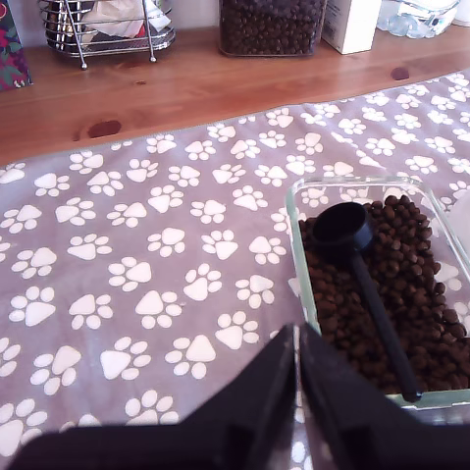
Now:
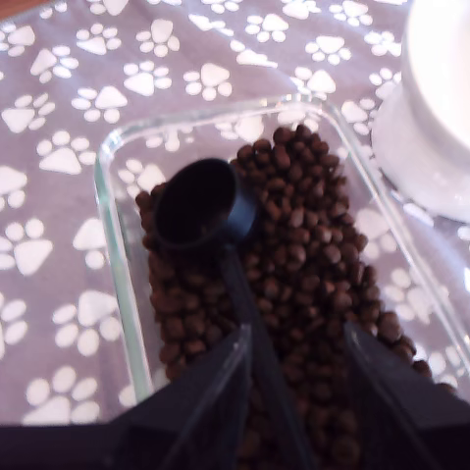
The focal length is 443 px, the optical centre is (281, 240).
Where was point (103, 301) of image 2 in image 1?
[264, 281]
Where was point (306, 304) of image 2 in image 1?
[396, 296]
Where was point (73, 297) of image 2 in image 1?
[247, 276]
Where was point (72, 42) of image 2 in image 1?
[257, 139]
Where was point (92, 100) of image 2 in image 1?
[266, 172]
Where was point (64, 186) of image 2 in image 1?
[246, 216]
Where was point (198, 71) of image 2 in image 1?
[333, 165]
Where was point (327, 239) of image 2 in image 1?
[414, 260]
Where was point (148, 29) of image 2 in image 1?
[303, 138]
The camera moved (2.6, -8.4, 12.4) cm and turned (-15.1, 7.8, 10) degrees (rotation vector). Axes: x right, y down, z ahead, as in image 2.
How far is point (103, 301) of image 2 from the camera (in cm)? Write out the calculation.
Match in image 1: (264, 281)
Lens distortion: small
Corrected for the turn = (264, 281) rotated by (15.1, -7.8, -10) degrees = (200, 171)
Shift in y = 171 − 301 = -130 px
Pixels from centre = 171 − 240 = -69 px
Depth = (focal length × move down − pixels from centre × move ahead) / shift = (443 × (-8.4) − (-69) × 12.4) / (-130) = (-3721.2 − (-855.6)) / (-130) = -2865.6 / (-130) = 22.0 cm
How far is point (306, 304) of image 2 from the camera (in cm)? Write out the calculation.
Match in image 1: (396, 296)
Lens distortion: small
Corrected for the turn = (396, 296) rotated by (15.1, -7.8, -10) degrees = (332, 164)
Shift in y = 164 − 304 = -140 px
Pixels from centre = 164 − 240 = -76 px
Depth = (focal length × move down − pixels from centre × move ahead) / shift = (443 × (-8.4) − (-76) × 12.4) / (-140) = (-3721.2 − (-942.4)) / (-140) = -2778.8 / (-140) = 19.8 cm
